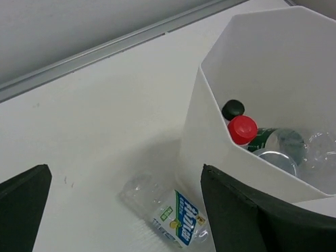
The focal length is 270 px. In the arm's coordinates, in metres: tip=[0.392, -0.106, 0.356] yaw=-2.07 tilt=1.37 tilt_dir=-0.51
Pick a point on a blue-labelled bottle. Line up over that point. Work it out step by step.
Blue-labelled bottle: at (176, 219)
Spot straight below the gripper: (124, 245)
Gap right in the image ≈ 0.082 m
Gap up in the image ≈ 0.030 m
Image right, in the arm's axes = (cos(yaw), sin(yaw)) = (cos(-2.07), sin(-2.07)) = (-0.479, -0.878)
Image up, in the arm's axes = (-sin(yaw), cos(yaw)) = (0.878, -0.479)
Move = gap right × image right + gap up × image up = 0.082 × (-0.479, -0.878) + 0.030 × (0.878, -0.479) = (-0.013, -0.086) m
New position = tip + move = (0.392, -0.106) + (-0.013, -0.086) = (0.379, -0.192) m
Length of the move = √((-0.013)² + (-0.086)²) = 0.087 m
Lined up to begin with (within 0.02 m)? 0.087 ≥ 0.02, so no
